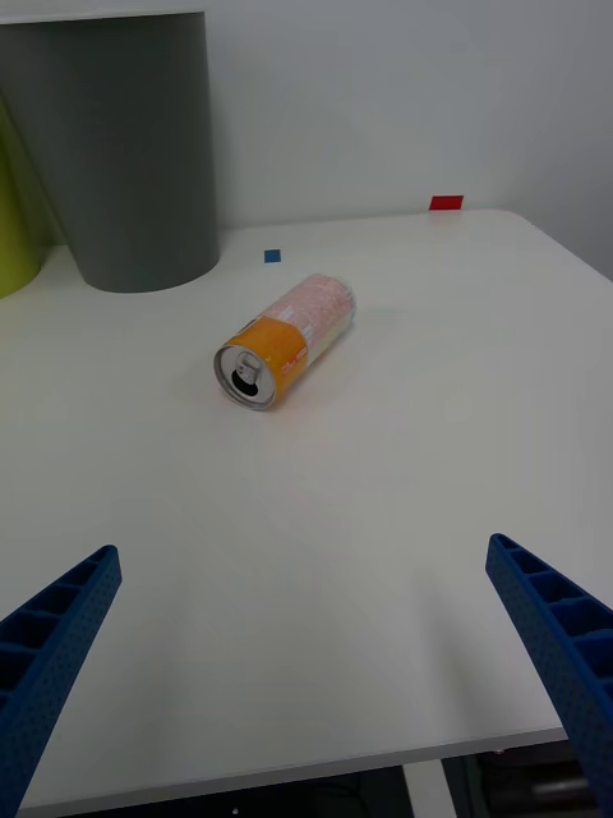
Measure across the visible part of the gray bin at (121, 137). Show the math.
Actual size: about 16.4 cm
Edges: (31, 160), (211, 149)
Size in pixels = sqrt((211 - 31)^2 + (160 - 149)^2) = 180 px
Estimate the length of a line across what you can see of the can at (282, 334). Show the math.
Actual size: about 5.1 cm
Edges: (261, 313), (311, 363)
Size in pixels = sqrt((311 - 261)^2 + (363 - 313)^2) = 71 px
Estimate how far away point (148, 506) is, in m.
0.294
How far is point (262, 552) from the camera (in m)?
0.266
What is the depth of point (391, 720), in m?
0.200
